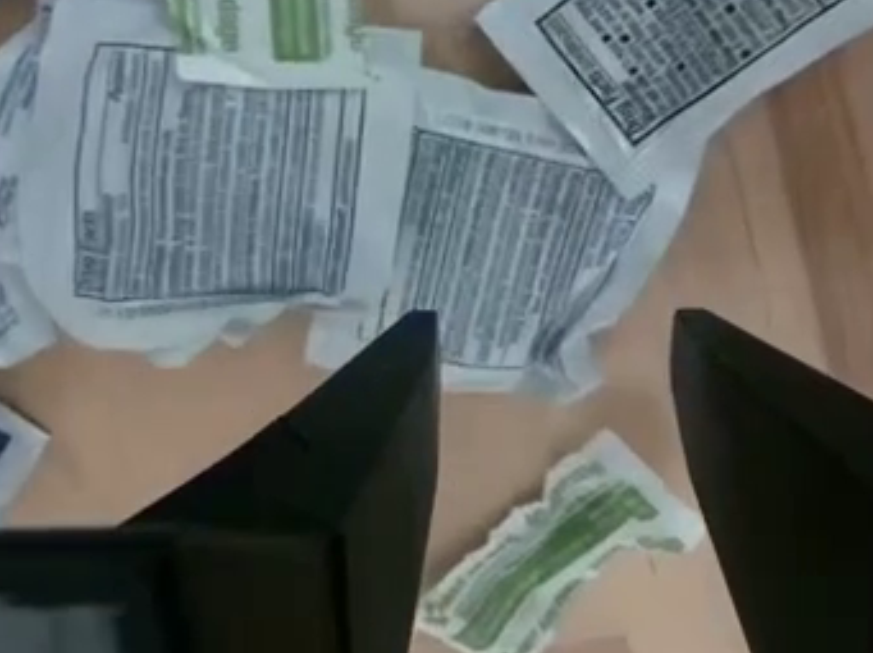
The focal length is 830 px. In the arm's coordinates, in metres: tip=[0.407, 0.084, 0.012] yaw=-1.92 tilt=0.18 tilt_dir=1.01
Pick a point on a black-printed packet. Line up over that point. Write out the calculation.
Black-printed packet: at (500, 244)
Where the gripper would land: (579, 305)
Error right in the image ≈ -0.012 m
Error up in the image ≈ 0.009 m
Image right, in the arm's axes = (cos(yaw), sin(yaw)) = (cos(-1.92), sin(-1.92)) = (-0.342, -0.940)
Image up, in the arm's axes = (-sin(yaw), cos(yaw)) = (0.940, -0.342)
Move = error right × image right + error up × image up = -0.012 × (-0.342, -0.940) + 0.009 × (0.940, -0.342) = (0.013, 0.008) m
Goal = tip + move = (0.407, 0.084) + (0.013, 0.008) = (0.420, 0.092) m
Length of the move = √(0.013² + 0.008²) = 0.015 m
Lined up already (within 0.02 m)? 0.015 < 0.02, so yes
